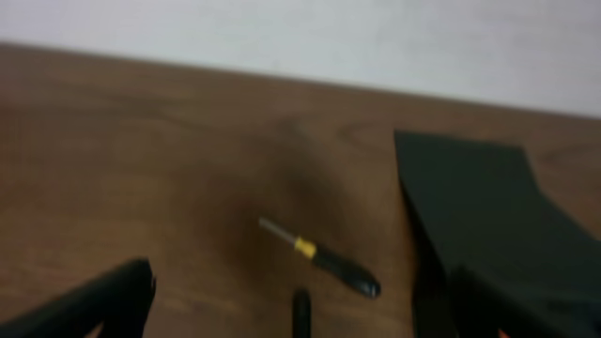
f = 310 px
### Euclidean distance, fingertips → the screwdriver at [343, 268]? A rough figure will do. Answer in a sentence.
It measures 0.24 m.

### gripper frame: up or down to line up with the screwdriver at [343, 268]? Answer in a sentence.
It's down.

